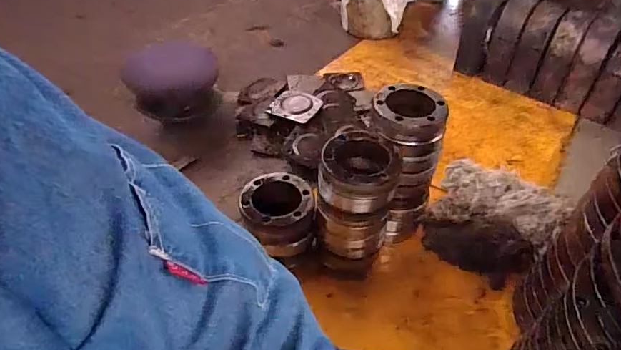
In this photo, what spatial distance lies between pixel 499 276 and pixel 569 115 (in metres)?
0.68

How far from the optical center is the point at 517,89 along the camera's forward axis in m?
1.44

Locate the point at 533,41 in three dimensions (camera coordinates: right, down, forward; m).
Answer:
(0.703, -0.420, 1.342)

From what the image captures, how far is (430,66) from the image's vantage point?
5.233 feet

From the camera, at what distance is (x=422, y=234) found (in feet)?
3.44

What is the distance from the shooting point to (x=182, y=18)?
6.370 feet

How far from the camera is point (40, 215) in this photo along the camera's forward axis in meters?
0.17

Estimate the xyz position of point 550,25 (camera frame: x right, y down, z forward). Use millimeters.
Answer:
(734, -456, 1300)

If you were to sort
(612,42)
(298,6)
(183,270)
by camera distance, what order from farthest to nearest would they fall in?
(298,6), (612,42), (183,270)

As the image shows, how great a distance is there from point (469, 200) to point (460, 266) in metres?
0.17

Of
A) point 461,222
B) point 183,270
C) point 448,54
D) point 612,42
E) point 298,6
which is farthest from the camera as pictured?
point 298,6

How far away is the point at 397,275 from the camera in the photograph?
1.01 metres

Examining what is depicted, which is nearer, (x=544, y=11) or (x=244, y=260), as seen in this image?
(x=244, y=260)

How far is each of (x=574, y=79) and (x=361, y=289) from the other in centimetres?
95.8

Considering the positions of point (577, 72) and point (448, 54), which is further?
point (448, 54)

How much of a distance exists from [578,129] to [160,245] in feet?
4.63

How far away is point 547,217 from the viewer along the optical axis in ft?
3.22

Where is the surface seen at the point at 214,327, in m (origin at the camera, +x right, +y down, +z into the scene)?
(-0.049, 0.079, 0.227)

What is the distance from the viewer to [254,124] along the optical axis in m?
1.33

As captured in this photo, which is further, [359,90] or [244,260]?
[359,90]

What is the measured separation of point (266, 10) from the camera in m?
1.89

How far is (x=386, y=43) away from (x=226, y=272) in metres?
1.59

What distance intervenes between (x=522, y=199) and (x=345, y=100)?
624mm
